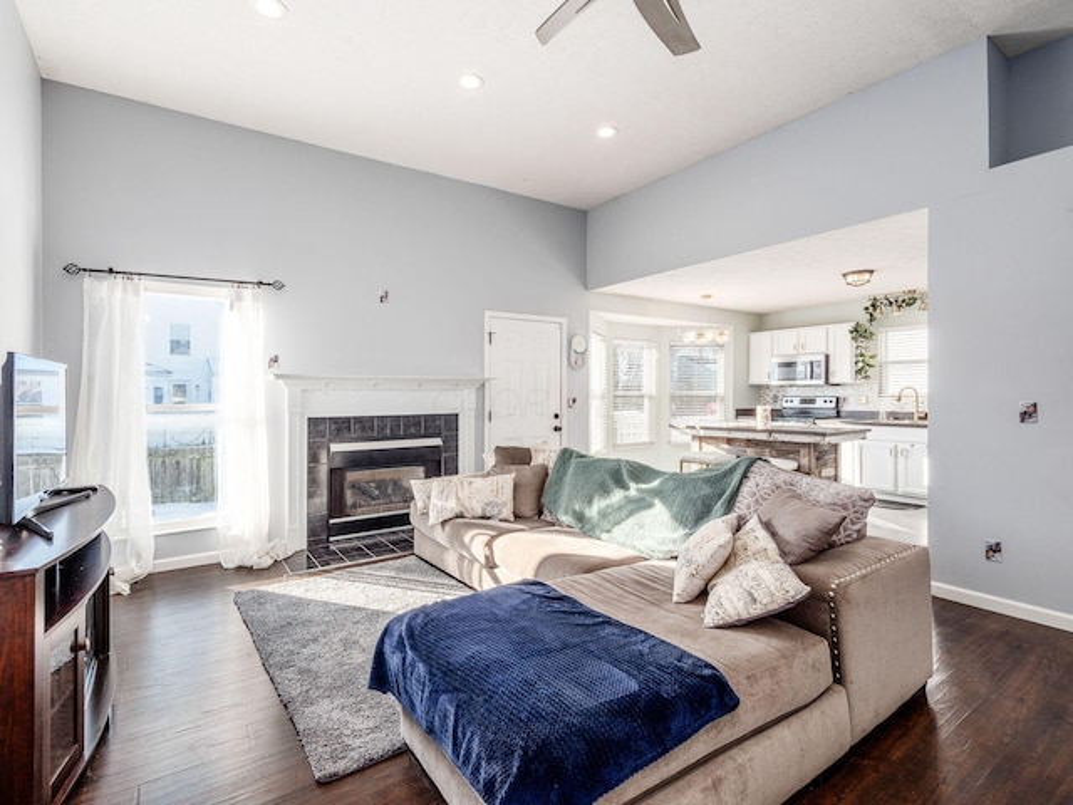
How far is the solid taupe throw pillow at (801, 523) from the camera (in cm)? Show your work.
Opposite edges: (776, 491), (816, 555)
True size ~ 29.6 cm
Size in pixels = sqrt((816 - 776)**2 + (555 - 491)**2) = 75 px
Focal length ~ 560 px
Depth = focal length * true size / size in pixels = 560 * 29.6 / 75 = 221.0 cm
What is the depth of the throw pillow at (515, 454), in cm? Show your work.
Opposite edges: (493, 455), (532, 455)
True size ~ 29.8 cm
Size in pixels = 532 - 493 = 39 px
Depth = focal length * true size / size in pixels = 560 * 29.8 / 39 = 427.9 cm
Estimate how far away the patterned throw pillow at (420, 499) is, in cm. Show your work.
Opposite edges: (422, 479), (422, 514)
True size ~ 26.0 cm
Size in pixels = 514 - 479 = 35 px
Depth = focal length * true size / size in pixels = 560 * 26.0 / 35 = 416.0 cm
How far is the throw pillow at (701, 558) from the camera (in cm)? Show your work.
Opposite edges: (737, 515), (671, 599)
True size ~ 41.4 cm
Size in pixels = sqrt((737 - 671)**2 + (599 - 515)**2) = 107 px
Depth = focal length * true size / size in pixels = 560 * 41.4 / 107 = 216.7 cm
